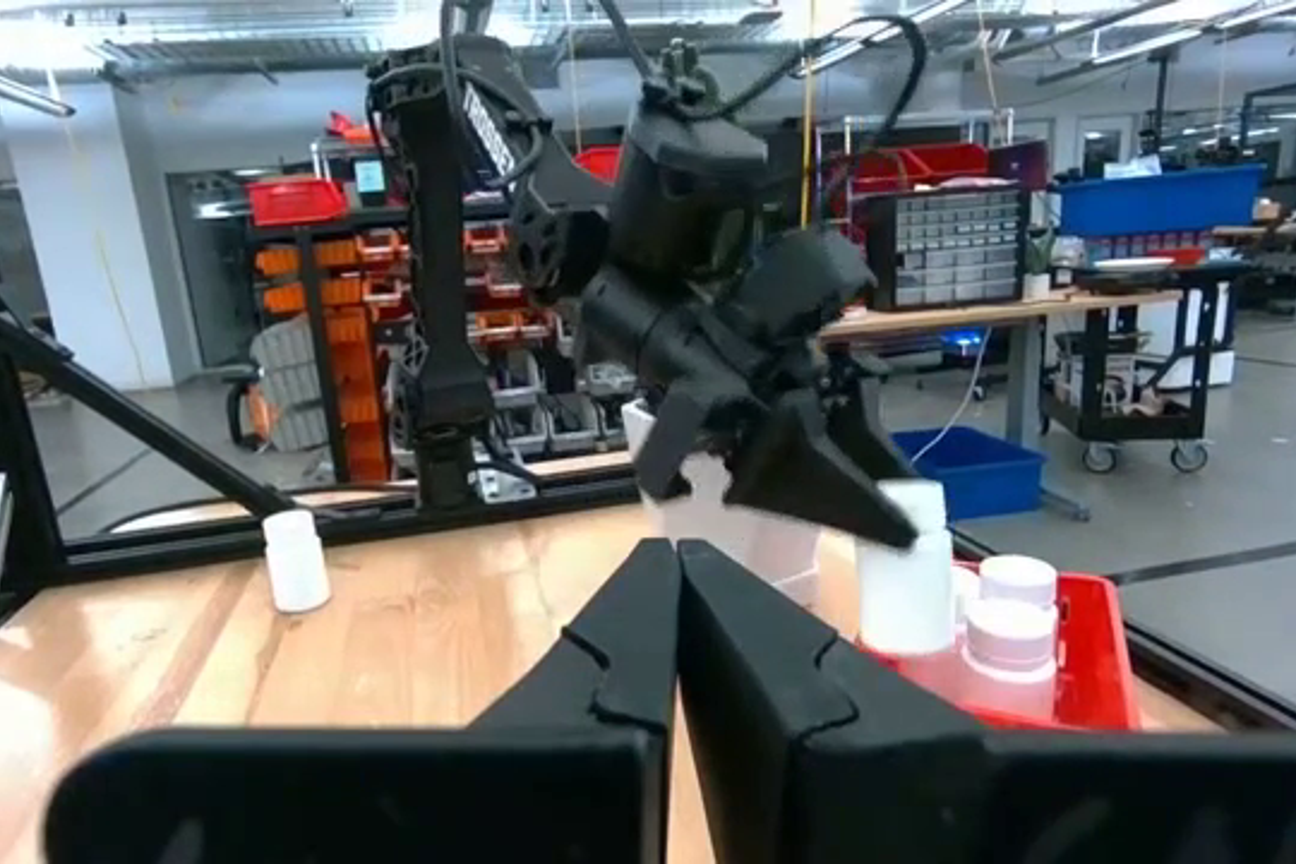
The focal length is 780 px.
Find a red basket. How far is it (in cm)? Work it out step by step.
Pixel: (289, 202)
Edges: (251, 204), (345, 198)
Apparent span = sqrt((345 - 251)**2 + (204 - 198)**2) = 94 px
Actual span ~ 29.8 cm
Distance from the camera = focal length * actual span / apparent span = 780 * 29.8 / 94 = 247.3 cm
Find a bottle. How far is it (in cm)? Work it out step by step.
Pixel: (1009, 663)
Edges: (1004, 711), (1014, 601)
Apparent span = sqrt((1014 - 1004)**2 + (711 - 601)**2) = 110 px
Actual span ~ 5.0 cm
Distance from the camera = focal length * actual span / apparent span = 780 * 5.0 / 110 = 35.5 cm
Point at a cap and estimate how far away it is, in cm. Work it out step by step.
Pixel: (1018, 577)
Edges: (981, 573), (1055, 584)
Apparent span = sqrt((1055 - 981)**2 + (584 - 573)**2) = 75 px
Actual span ~ 3.6 cm
Distance from the camera = focal length * actual span / apparent span = 780 * 3.6 / 75 = 37.4 cm
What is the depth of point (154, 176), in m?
4.90
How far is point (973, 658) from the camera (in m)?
0.36
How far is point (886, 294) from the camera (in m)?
2.60
